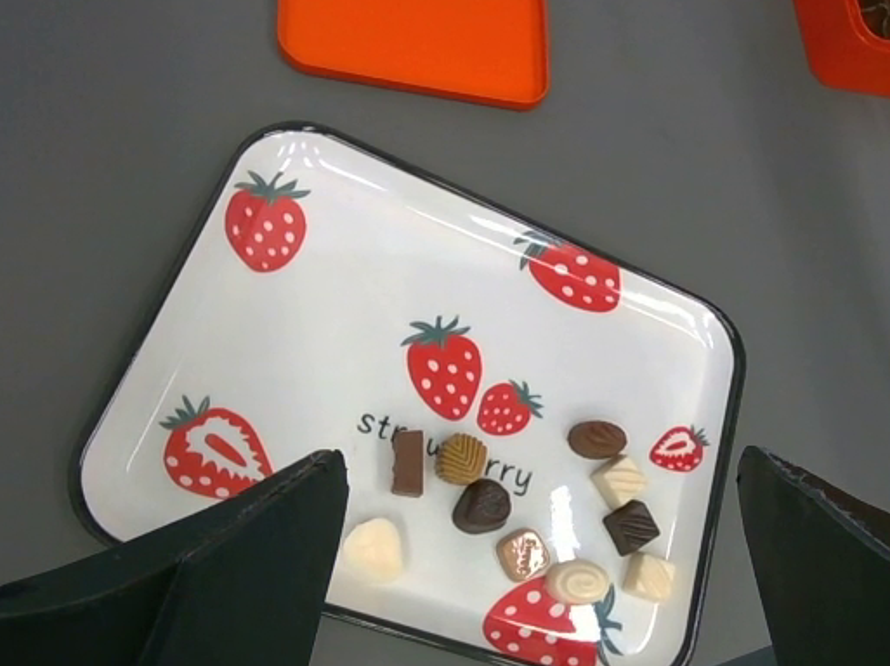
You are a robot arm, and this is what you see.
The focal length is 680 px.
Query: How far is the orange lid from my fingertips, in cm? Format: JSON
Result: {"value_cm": 42.7}
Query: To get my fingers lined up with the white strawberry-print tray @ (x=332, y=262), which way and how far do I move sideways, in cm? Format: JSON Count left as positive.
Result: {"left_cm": 12.5}
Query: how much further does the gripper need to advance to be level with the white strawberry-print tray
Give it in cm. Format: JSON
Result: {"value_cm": 23.1}
